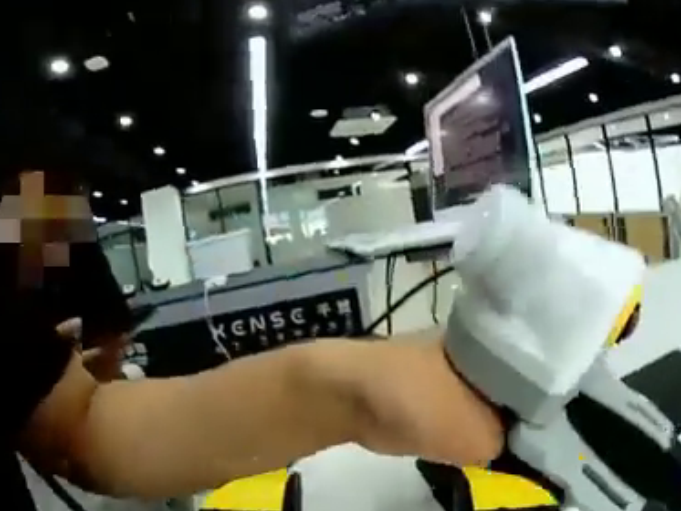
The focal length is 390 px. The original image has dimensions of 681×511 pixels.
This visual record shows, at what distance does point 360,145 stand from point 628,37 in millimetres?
4411

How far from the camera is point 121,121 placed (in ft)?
12.12

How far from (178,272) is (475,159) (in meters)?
6.66

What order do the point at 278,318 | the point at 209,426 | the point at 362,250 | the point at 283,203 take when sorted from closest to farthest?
the point at 209,426, the point at 362,250, the point at 278,318, the point at 283,203

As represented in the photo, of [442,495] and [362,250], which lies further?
[362,250]

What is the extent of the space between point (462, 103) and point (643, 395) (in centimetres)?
53.2

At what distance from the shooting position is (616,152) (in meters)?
4.73

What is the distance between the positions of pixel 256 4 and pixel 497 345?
120.77 inches

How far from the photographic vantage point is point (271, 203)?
6.20m

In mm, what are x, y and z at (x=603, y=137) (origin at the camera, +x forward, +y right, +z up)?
(4856, 4060, 2042)

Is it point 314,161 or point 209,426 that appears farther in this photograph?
point 314,161

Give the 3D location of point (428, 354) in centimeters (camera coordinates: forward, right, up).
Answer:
(16.1, 3.8, -4.3)

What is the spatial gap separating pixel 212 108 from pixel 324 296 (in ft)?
11.43

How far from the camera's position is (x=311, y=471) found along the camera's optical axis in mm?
249

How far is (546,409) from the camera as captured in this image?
116 millimetres

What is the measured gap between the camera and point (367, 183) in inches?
246.31

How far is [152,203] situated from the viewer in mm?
6419

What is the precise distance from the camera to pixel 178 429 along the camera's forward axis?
0.19 meters

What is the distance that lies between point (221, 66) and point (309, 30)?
10.551ft

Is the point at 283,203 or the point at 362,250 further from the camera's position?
the point at 283,203

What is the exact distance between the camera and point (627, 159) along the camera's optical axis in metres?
4.58

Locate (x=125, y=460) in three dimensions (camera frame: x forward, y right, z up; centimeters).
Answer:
(19.1, -14.2, -12.4)

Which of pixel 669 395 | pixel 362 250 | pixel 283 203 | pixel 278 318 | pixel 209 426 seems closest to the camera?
pixel 209 426
